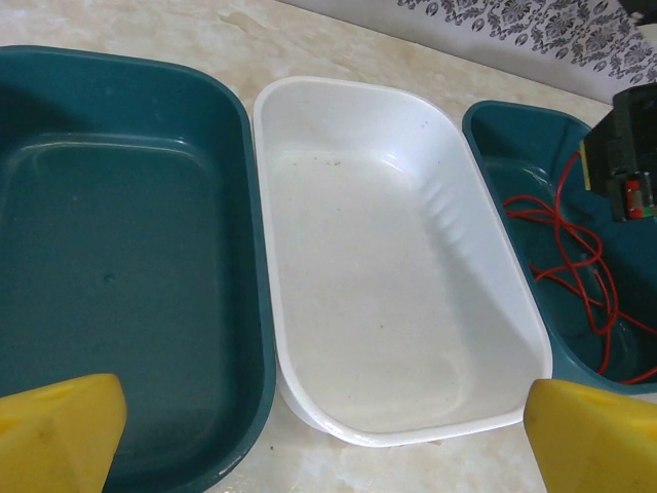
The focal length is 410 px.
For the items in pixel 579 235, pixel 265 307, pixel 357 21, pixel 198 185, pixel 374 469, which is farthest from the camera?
pixel 357 21

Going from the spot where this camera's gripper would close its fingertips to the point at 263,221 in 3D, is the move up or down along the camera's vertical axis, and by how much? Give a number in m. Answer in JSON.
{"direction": "up", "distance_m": 0.050}

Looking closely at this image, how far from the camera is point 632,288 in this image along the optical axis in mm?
340

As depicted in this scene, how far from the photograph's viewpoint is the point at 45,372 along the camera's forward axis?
20.9cm

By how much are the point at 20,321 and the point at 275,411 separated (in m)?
0.149

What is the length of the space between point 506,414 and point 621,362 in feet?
0.617

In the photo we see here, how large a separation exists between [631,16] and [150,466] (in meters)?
0.349

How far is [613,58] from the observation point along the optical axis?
0.496 meters

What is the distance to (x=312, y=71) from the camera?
0.399 m

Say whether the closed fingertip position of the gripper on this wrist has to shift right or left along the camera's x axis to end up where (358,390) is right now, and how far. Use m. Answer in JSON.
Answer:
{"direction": "right", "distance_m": 0.023}

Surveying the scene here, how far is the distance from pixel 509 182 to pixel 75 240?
37.3cm

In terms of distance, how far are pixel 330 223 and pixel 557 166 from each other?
0.253 metres

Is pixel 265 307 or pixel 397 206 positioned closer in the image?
pixel 265 307

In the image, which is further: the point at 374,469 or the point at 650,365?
the point at 650,365

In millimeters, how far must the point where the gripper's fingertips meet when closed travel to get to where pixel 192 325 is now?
169

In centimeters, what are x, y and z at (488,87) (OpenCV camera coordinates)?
(19.9, -19.4, 48.0)

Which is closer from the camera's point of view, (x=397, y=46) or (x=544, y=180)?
(x=544, y=180)

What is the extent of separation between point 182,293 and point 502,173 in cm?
32.0

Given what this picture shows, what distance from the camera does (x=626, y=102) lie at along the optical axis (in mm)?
204

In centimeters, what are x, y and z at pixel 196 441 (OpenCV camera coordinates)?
(-6.6, 10.1, 21.3)

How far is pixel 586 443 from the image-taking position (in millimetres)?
74

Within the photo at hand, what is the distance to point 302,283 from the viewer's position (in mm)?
279

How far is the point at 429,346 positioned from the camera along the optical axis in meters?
0.283

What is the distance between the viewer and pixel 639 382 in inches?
11.62

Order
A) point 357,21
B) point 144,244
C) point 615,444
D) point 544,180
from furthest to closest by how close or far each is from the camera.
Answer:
point 357,21 → point 544,180 → point 144,244 → point 615,444

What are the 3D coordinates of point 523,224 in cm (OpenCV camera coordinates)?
(18.7, -2.4, 37.2)

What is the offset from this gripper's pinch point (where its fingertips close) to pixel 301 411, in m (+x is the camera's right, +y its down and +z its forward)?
(-0.010, 0.039, 0.089)
